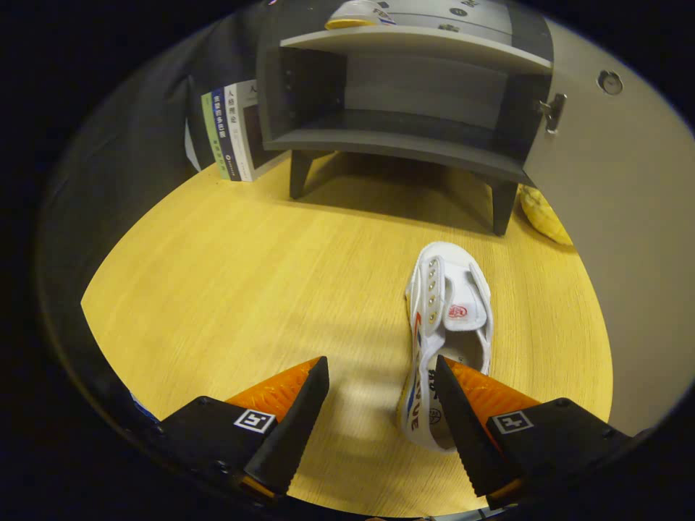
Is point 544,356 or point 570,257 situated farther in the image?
point 570,257

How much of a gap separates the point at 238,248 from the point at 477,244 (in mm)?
328

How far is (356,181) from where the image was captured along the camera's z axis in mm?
396

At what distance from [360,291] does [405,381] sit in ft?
0.378

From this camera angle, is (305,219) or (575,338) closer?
(575,338)

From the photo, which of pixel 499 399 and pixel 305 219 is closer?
pixel 499 399

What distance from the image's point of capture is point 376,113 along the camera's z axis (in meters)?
0.378

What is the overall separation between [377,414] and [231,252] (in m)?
0.295

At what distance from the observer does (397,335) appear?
21.1 centimetres

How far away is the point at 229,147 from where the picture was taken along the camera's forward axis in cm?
38.6

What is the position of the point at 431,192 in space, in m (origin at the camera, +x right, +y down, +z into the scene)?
(0.133, -0.129, 0.355)

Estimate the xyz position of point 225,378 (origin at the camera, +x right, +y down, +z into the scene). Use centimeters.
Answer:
(-13.6, 13.7, 19.7)

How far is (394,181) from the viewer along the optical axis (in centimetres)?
38.4

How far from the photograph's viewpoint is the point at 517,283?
22.8 centimetres

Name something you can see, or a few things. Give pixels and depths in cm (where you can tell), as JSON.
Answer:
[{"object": "white shoe", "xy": [447, 325]}, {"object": "shoe cabinet", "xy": [404, 94], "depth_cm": 37.5}, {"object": "wooden table", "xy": [245, 275], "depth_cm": 28.4}]

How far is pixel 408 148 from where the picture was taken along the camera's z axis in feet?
0.748

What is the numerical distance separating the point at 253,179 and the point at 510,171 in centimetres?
46.0

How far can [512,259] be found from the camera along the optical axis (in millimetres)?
252
